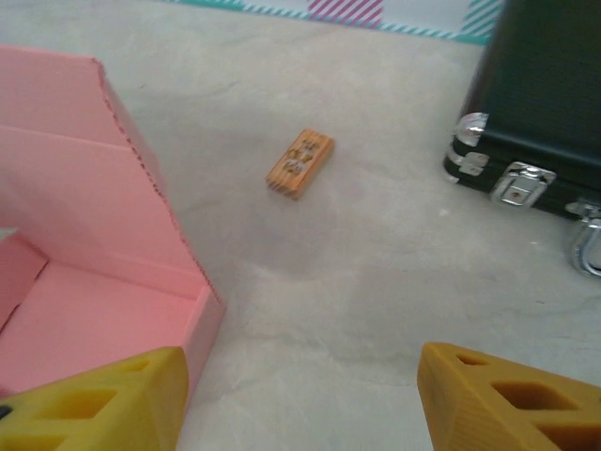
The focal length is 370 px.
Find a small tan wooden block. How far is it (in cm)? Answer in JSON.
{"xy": [299, 164], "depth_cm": 29.3}
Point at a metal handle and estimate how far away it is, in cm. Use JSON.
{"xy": [587, 234], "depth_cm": 23.7}
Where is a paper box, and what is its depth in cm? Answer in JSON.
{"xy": [105, 284], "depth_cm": 26.8}
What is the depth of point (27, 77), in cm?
11.8
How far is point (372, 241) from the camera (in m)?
0.272
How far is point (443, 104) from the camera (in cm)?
33.5
